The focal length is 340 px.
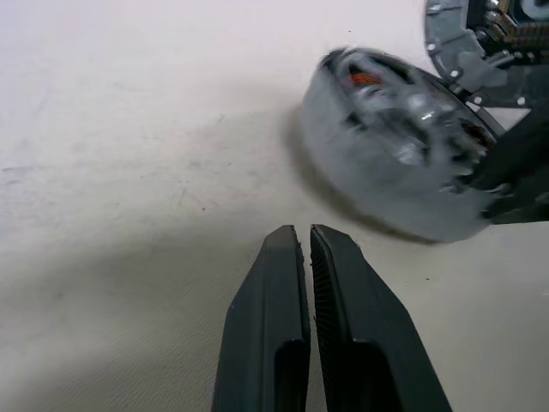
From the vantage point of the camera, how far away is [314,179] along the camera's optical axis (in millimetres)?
146

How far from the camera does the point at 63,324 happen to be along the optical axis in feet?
0.30

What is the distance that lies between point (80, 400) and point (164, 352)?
0.82 inches

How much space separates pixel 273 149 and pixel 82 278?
92 mm

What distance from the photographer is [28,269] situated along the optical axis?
9.9cm

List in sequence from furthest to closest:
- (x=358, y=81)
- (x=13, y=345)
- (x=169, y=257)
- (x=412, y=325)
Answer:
(x=358, y=81) → (x=169, y=257) → (x=13, y=345) → (x=412, y=325)

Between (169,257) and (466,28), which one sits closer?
(169,257)

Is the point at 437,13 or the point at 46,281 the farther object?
the point at 437,13

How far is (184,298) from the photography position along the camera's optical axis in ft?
0.33

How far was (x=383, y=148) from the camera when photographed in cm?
11.2

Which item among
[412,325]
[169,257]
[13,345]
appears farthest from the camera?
[169,257]

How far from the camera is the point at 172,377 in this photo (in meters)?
0.09

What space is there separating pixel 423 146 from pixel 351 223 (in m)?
0.04

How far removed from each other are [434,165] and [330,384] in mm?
80

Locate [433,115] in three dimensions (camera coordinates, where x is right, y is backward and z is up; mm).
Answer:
(63, -132, 36)

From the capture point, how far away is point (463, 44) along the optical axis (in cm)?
14.3

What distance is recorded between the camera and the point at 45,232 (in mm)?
108

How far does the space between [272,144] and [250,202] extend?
3.8cm

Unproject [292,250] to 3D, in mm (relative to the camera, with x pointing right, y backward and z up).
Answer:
(5, -81, -10)

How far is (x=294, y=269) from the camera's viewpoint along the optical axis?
0.07m

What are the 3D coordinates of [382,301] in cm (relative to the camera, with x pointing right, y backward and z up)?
(2.1, -6.6, -1.8)

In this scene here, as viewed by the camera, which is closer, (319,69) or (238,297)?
(238,297)
